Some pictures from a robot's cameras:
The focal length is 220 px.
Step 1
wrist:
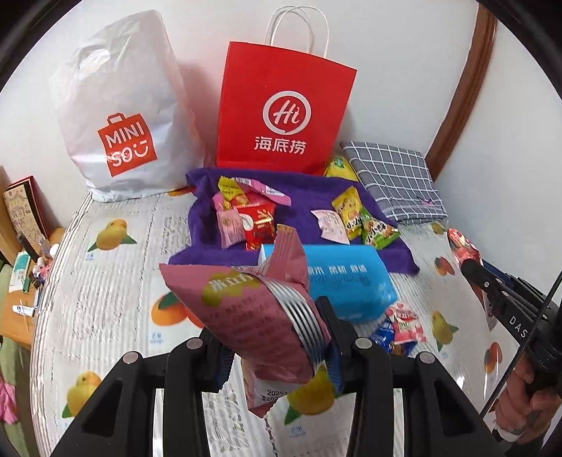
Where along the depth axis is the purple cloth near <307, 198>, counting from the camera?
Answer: 42.8 cm
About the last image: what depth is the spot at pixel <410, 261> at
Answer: 33.0 cm
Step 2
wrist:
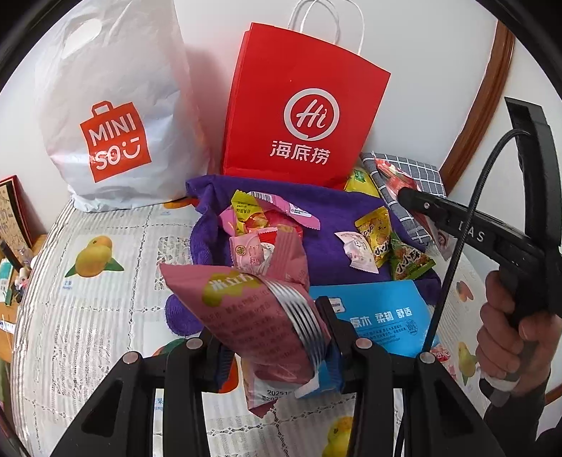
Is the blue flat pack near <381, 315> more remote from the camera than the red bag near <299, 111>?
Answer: Nope
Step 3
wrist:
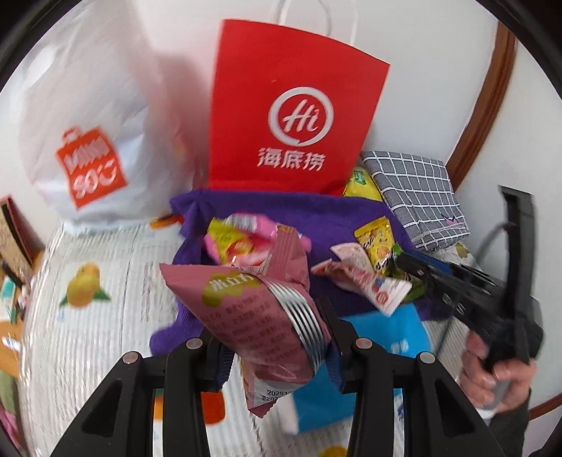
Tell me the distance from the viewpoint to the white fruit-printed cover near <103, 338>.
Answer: 15.0 cm
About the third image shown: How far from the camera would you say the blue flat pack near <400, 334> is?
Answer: 16.4 cm
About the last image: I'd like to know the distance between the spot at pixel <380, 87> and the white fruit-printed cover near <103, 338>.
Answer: 45.7 cm
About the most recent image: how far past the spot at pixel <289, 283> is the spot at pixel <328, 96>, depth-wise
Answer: 15.6 cm
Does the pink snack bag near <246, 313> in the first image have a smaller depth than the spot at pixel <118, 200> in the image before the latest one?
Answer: Yep
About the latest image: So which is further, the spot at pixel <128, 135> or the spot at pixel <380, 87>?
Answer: The spot at pixel <380, 87>
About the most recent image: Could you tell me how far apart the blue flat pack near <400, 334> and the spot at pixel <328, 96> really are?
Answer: 27.9 cm
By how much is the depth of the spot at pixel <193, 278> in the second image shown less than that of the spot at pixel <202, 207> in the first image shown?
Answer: 23.5 cm
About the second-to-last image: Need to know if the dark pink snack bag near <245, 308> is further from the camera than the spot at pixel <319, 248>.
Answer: Nope
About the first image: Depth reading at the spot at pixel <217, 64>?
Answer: 32.8 cm
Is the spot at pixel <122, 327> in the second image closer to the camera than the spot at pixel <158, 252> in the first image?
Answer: Yep
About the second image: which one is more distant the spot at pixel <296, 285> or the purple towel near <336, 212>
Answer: The purple towel near <336, 212>
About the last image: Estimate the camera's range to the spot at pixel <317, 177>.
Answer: 33.0 cm
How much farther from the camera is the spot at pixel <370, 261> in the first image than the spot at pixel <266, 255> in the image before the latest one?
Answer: 4.6 cm
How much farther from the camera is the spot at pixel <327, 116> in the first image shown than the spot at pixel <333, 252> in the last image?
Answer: 6.6 cm
